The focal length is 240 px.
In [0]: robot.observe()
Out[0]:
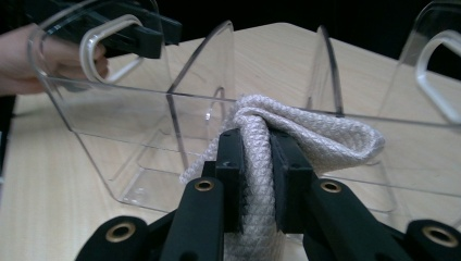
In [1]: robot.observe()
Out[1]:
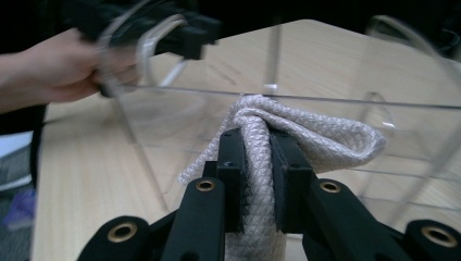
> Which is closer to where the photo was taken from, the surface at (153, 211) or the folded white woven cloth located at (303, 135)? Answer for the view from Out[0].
The folded white woven cloth located at (303, 135)
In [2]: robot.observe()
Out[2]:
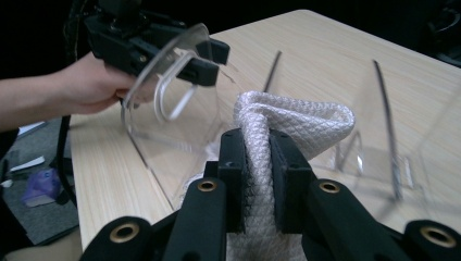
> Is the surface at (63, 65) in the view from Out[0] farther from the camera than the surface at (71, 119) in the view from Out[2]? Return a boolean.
False
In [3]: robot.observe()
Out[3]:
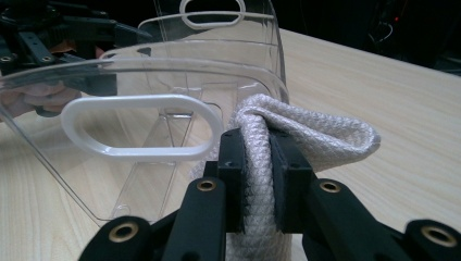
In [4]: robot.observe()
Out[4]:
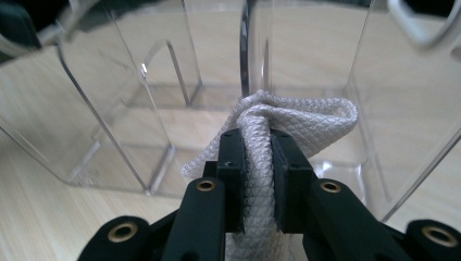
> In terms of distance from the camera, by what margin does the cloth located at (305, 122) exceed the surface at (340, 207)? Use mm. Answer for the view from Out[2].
46 mm
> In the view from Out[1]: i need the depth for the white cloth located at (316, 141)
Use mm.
98 mm
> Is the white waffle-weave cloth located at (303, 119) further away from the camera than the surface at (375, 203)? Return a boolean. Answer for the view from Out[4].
False
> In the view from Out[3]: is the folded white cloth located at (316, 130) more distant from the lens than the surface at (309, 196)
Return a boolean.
True
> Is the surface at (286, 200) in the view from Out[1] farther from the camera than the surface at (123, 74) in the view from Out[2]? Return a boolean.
False
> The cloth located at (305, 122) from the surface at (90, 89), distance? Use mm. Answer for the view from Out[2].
235 mm
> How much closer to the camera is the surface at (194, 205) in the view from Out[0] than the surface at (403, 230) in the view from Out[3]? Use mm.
123 mm
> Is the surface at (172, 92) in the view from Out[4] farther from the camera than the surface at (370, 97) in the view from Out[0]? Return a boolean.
False
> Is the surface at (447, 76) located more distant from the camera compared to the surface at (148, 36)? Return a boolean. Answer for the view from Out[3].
True
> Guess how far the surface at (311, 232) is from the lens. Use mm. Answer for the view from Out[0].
68 mm
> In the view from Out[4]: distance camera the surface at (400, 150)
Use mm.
182 mm
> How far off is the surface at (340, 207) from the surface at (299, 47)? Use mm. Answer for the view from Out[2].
478 mm
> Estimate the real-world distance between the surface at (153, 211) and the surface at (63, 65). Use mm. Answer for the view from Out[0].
180 mm
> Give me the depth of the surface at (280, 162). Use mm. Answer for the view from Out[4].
77 mm
